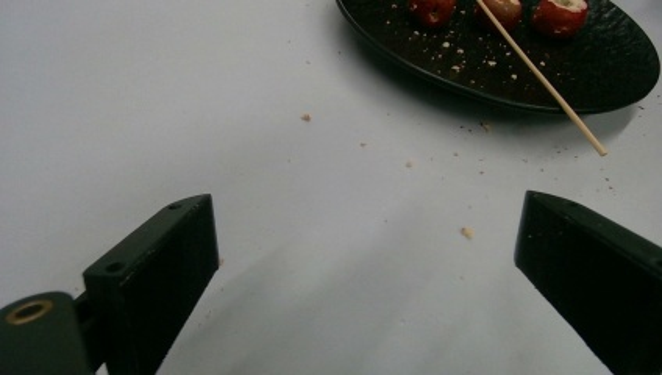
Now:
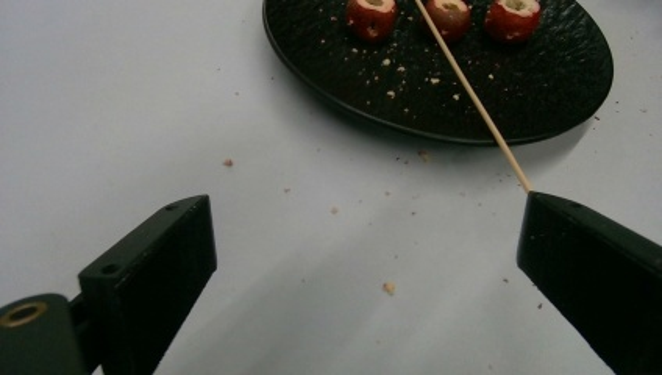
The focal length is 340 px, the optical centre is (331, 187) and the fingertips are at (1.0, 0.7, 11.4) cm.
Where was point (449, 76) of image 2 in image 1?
[503, 61]
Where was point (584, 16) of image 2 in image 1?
[625, 18]
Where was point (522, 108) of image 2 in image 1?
[576, 89]
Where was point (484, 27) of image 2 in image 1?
[532, 23]
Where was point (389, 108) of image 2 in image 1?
[456, 78]
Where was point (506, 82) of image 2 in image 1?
[557, 69]
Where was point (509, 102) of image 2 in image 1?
[563, 84]
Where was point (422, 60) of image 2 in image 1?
[478, 46]
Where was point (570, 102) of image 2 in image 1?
[622, 85]
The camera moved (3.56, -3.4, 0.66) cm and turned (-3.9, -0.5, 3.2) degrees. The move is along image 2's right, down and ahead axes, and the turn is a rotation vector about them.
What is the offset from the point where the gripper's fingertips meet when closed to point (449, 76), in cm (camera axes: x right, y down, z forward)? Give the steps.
Match in image 1: (503, 61)
Lens distortion: small
With the camera's turn undone = (503, 61) rotated by (3.9, 0.5, -3.2) degrees = (504, 23)
Shift in x = 504 - 449 = 55 px
Pixels from centre = 504 - 331 = 173 px
Depth = (focal length · move right - pixels from centre · move ahead) / shift = (340 · 3.56 - 173 · 0.66) / 55 = (1210.4 - 114.18) / 55 = 1096.22 / 55 = 19.9 cm
Right of the camera = (x - centre x) · depth / focal length = (449 - 331) · 19.9 / 340 = 6.9 cm
Down from the camera = (y - centre y) · depth / focal length = (76 - 187) · 19.9 / 340 = -6.5 cm
From the fingertips = (right, down, depth) - fingertips = (6.9, -6.5, 19.9) - (1.0, 0.7, 11.4) = (5.9, -7.2, 8.5) cm
Between the fingers? no
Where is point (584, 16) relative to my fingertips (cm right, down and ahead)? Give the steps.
Match in image 1: (625, 18)
Lens distortion: small
With the camera's turn undone = (625, 18) rotated by (3.9, 0.5, -3.2) degrees = (631, -31)
Shift in x = 631 - 584 = 47 px
Pixels from centre = 631 - 331 = 300 px
Depth = (focal length · move right - pixels from centre · move ahead) / shift = (340 · 3.56 - 300 · 0.66) / 47 = (1210.4 - 198) / 47 = 1012.4 / 47 = 21.5 cm
Right of the camera ≈ 16.2 cm
Down from the camera ≈ -11.0 cm
From the fingertips = (right, down, depth) - fingertips = (16.2, -11.0, 21.5) - (1.0, 0.7, 11.4) = (15.2, -11.7, 10.1) cm
Between the fingers? no
